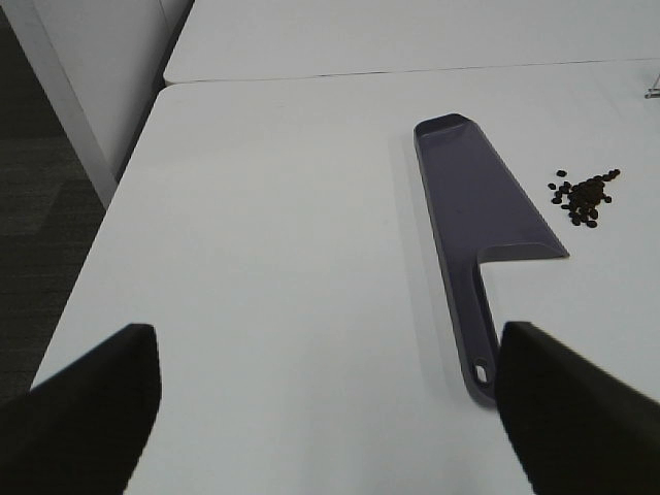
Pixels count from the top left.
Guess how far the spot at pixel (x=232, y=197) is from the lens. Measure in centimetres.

53.6 cm

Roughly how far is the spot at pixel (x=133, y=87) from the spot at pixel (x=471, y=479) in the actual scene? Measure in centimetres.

57.4 cm

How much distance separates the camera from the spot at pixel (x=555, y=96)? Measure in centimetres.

62.8 cm

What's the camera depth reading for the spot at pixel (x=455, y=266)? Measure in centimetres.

45.7 cm

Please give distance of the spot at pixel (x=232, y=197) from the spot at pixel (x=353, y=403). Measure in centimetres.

25.6 cm

